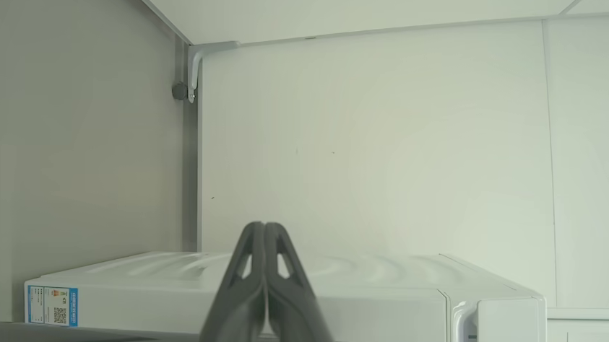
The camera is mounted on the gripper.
<question>What distance separates the spot at pixel (45, 174) from the camera in cm? Reply in plain English.</question>
<answer>It's roughly 57 cm from the lens.</answer>
<question>What's the length of the vector from the spot at pixel (45, 174) to the spot at pixel (478, 146) in cm? Reply in plain English.</question>
<answer>Approximately 94 cm.</answer>
<question>Figure out whether the spot at pixel (47, 44) or the spot at pixel (478, 146) is nearer the camera. Reply in plain English.</question>
<answer>Should be the spot at pixel (47, 44).</answer>
<question>How far is the spot at pixel (599, 90) from me, looking through this camera in cm? Reply in plain English.</question>
<answer>The camera is 93 cm from the spot at pixel (599, 90).</answer>
<question>Quick one: depth of the spot at pixel (431, 14) in cm? Reply in plain English.</question>
<answer>The depth is 89 cm.</answer>
<question>Estimate the distance from the camera to the spot at pixel (549, 268). [cm] Reply in plain English.</question>
<answer>Around 89 cm.</answer>
<question>Give me the range from the camera to the spot at pixel (2, 85). [cm] Reply in plain English.</question>
<answer>I'd estimate 49 cm.</answer>
